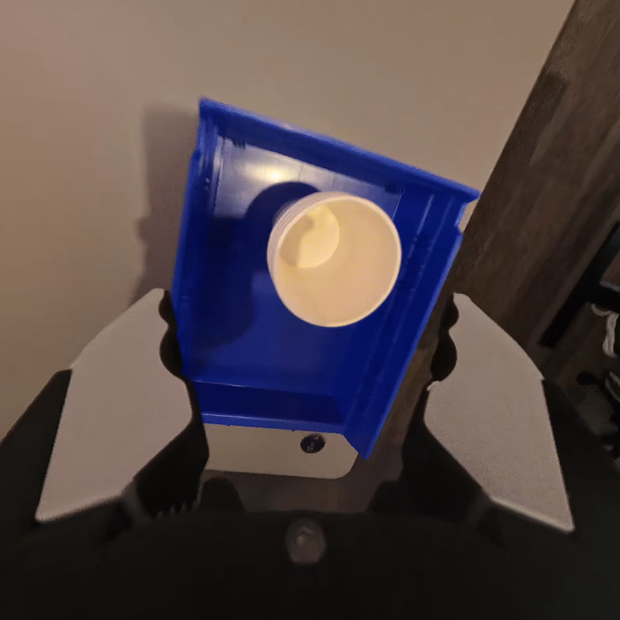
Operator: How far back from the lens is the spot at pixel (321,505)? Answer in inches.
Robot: 60.8 in
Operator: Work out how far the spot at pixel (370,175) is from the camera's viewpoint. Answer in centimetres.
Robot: 29.9 cm
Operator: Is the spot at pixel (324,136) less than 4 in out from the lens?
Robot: No
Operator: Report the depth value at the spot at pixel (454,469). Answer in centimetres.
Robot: 6.4 cm
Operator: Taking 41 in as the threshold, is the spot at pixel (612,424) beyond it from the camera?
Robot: Yes
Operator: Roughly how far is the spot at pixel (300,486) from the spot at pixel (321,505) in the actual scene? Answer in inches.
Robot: 5.1 in
